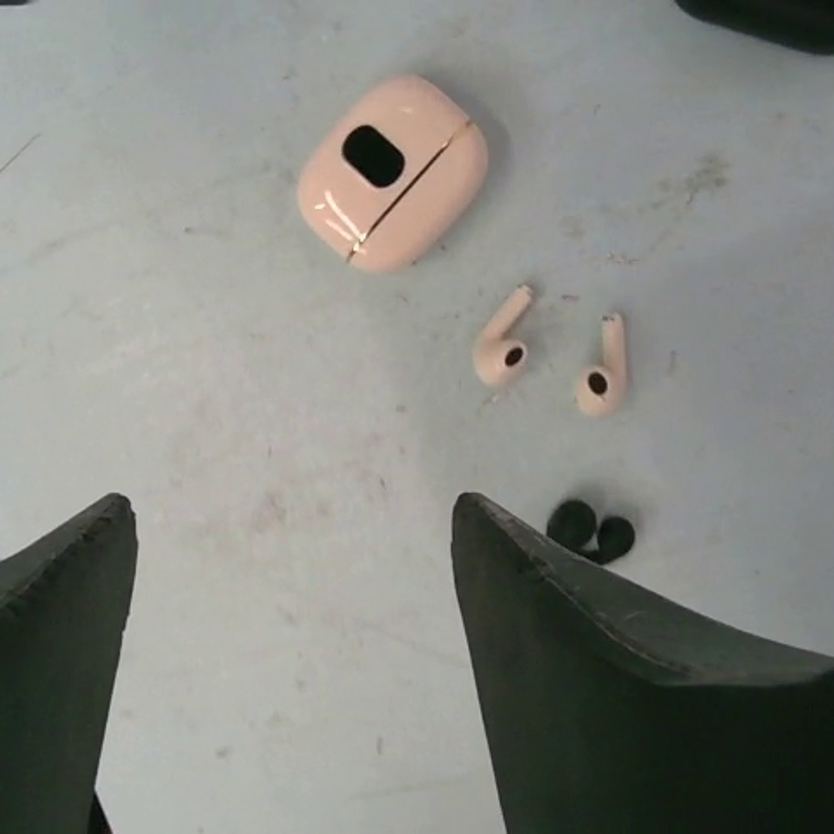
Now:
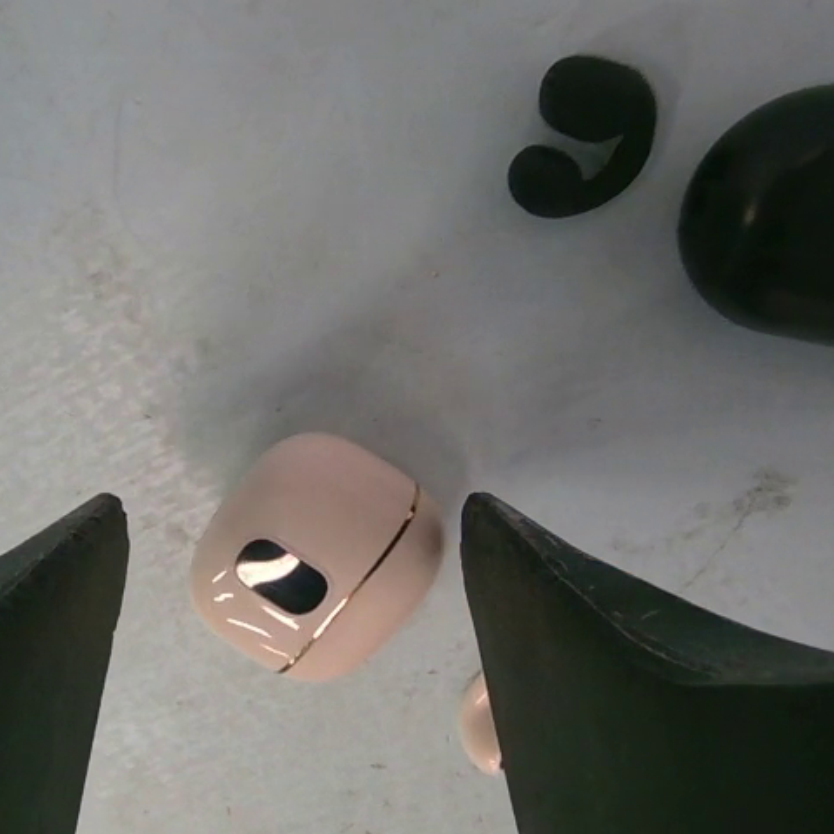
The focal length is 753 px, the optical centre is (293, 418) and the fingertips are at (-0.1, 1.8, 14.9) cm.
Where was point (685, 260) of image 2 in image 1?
out of view
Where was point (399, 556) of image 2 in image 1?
[454, 156]
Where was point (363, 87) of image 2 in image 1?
out of view
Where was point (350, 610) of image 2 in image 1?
[415, 192]
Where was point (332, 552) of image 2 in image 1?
[410, 142]
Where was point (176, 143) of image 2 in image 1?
out of view
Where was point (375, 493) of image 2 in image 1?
[440, 118]
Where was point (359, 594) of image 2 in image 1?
[423, 179]
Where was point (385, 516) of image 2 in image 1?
[446, 130]
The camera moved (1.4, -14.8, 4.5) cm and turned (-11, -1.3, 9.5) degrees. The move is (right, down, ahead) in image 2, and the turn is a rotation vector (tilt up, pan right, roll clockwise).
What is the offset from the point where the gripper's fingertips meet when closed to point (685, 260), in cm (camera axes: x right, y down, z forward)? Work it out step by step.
In image 1: out of view, so can't triangulate
Estimated depth ≈ 13.1 cm
Right of the camera = (x − centre x) × depth ÷ focal length = (685 − 293) × 13.1 ÷ 753 = 6.8 cm
Down from the camera = (y − centre y) × depth ÷ focal length = (260 − 418) × 13.1 ÷ 753 = -2.7 cm
From the fingertips = (right, down, depth) − fingertips = (6.8, -2.7, 13.1) − (-0.1, 1.8, 14.9) = (6.9, -4.5, -1.8) cm
Is that point where the fingertips would close? no
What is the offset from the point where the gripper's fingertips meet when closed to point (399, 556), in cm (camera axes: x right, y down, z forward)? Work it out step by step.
In image 1: (454, 156)
Lens distortion: small
Without the rotation = (454, 156) rotated by (11, 1.3, -9.5) degrees = (425, -49)
Disparity in y = -49 − 556 = -605 px
Pixels from centre = -49 − 418 = -467 px
Depth = (focal length × move down − pixels from centre × move ahead) ÷ disparity = (753 × (-14.8) − (-467) × 4.5) ÷ (-605) = (-11144.4 − (-2101.5)) ÷ (-605) = -9042.9 ÷ (-605) = 14.9 cm
Right of the camera = (x − centre x) × depth ÷ focal length = (399 − 293) × 14.9 ÷ 753 = 2.1 cm
Down from the camera = (y − centre y) × depth ÷ focal length = (556 − 418) × 14.9 ÷ 753 = 2.7 cm
From the fingertips = (right, down, depth) − fingertips = (2.1, 2.7, 14.9) − (-0.1, 1.8, 14.9) = (2.2, 0.9, 0.0) cm
Is that point where the fingertips would close? maybe
